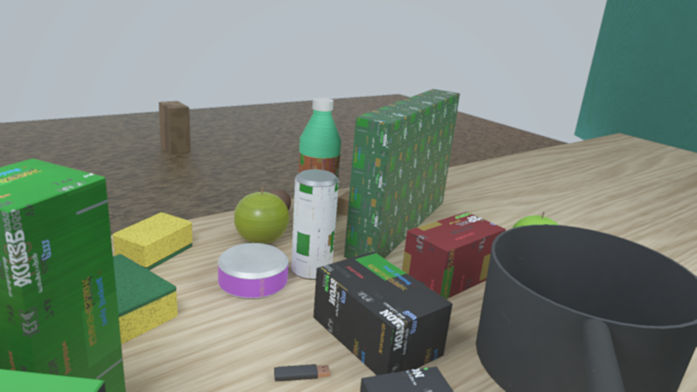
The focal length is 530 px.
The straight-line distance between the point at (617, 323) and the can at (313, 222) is 34.3 cm.
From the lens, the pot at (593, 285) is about 62.1 cm away.
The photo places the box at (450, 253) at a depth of 62.8 cm.
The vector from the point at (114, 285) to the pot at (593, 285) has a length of 51.6 cm.
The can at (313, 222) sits 64.2 cm from the camera.
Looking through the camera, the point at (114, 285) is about 38.7 cm away.
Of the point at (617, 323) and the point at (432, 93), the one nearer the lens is the point at (617, 323).
